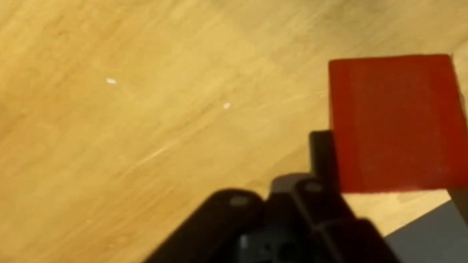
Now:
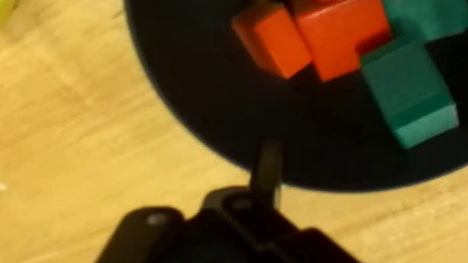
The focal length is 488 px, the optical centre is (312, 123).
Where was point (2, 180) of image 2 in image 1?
[111, 73]
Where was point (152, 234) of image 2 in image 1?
on the gripper
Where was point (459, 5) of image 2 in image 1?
out of view
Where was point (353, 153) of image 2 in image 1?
out of view
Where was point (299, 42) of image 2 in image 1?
out of view
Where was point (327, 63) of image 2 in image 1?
out of view
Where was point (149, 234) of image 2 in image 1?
on the gripper
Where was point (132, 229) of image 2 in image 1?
on the gripper
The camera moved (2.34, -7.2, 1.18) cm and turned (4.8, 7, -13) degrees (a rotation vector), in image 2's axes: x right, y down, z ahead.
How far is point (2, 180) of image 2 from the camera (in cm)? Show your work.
In image 1: (111, 73)
Lens distortion: small
Without the rotation = (111, 73) rotated by (-4.8, -7, 13) degrees = (53, 59)
Shift in y = 59 - 180 = -121 px
Pixels from centre = 59 - 123 = -64 px
Depth = (focal length × move down - pixels from centre × move ahead) / shift = (488 × (-7.2) - (-64) × 1.18) / (-121) = (-3513.6 - (-75.52)) / (-121) = -3438.08 / (-121) = 28.4 cm
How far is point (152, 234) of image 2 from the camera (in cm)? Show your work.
In image 1: it moves with the camera, so can't triangulate
Estimated depth ≈ 10.4 cm
